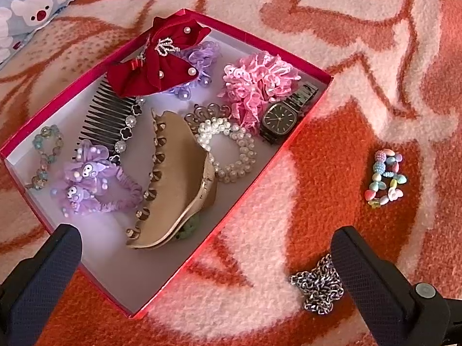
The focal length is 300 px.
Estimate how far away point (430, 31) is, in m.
0.324
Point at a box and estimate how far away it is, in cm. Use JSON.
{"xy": [125, 277], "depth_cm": 20.6}
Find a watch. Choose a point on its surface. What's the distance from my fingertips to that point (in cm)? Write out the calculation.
Where the fingertips would meet: pixel (206, 223), depth: about 12.9 cm
Watch: pixel (281, 116), depth: about 26.1 cm
Forward = object depth - fingertip depth = 26.1 - 12.9 = 13.2 cm
Right of the fingertips: about 6.8 cm
Down from the fingertips: about -5.8 cm
Distance = sqrt(forward^2 + right^2 + down^2) = sqrt(13.2^2 + 6.8^2 + (-5.8)^2) = 15.9 cm
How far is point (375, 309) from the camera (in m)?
0.064
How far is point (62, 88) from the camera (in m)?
0.333
